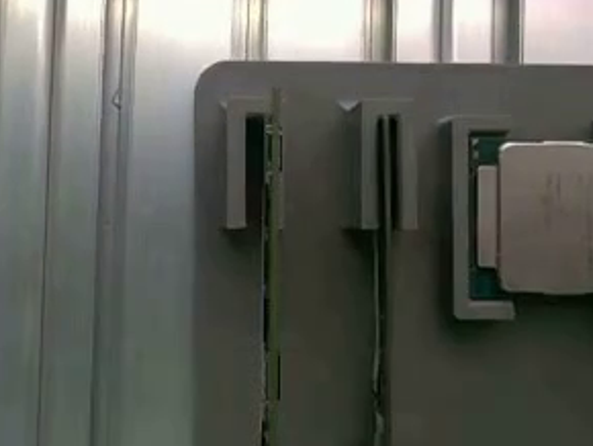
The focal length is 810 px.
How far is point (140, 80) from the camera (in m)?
0.24
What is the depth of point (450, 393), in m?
0.24
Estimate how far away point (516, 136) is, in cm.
24.0
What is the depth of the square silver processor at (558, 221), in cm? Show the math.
True size ≈ 4.3 cm
Opposite edges: (558, 142), (558, 293)
Size in the image = 293 − 142 = 151 px
Depth = focal length × true size / size in the image = 810 × 4.3 / 151 = 23.1 cm
